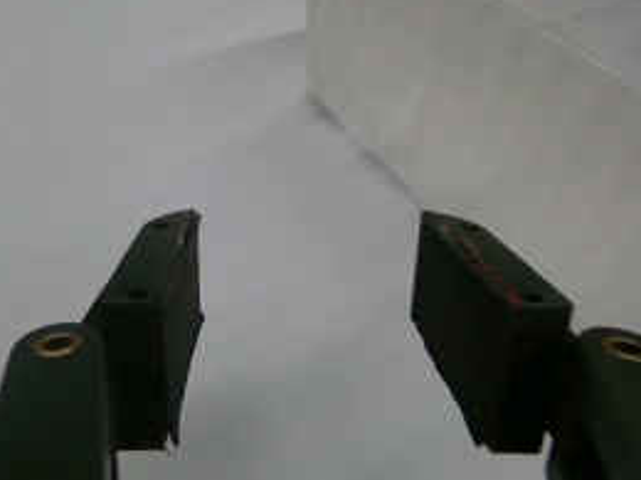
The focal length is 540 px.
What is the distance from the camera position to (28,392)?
0.058 meters

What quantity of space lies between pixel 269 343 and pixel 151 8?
0.235m

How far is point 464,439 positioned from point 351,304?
0.055 meters

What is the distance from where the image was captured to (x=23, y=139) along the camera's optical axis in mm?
224

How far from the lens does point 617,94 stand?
13.5 cm

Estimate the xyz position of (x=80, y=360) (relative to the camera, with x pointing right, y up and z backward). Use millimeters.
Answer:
(-30, -15, -64)

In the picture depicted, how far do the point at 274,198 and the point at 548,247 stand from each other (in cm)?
10.2

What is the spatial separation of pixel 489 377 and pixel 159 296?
4.9 centimetres

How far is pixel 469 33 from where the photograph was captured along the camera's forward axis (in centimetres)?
16.4

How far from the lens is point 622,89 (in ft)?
0.438

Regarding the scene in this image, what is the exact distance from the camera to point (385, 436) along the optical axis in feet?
0.534

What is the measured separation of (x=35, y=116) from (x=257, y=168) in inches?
4.30

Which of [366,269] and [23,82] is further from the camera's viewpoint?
[23,82]

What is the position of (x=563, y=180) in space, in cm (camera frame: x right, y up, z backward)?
(6.8, 1.7, -15.9)

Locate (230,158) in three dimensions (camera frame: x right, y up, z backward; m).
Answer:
(-0.040, 0.036, -0.231)

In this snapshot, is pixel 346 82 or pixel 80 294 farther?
pixel 346 82

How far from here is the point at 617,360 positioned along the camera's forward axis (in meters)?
0.071

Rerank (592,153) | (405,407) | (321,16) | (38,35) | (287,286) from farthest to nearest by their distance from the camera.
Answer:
(38,35)
(321,16)
(287,286)
(405,407)
(592,153)

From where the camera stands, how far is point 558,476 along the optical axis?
76mm

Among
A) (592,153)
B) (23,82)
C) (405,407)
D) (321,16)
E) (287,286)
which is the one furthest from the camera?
(23,82)

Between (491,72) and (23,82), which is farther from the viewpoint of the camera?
(23,82)

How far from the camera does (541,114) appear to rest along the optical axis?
15.5 cm

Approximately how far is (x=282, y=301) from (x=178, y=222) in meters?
0.091
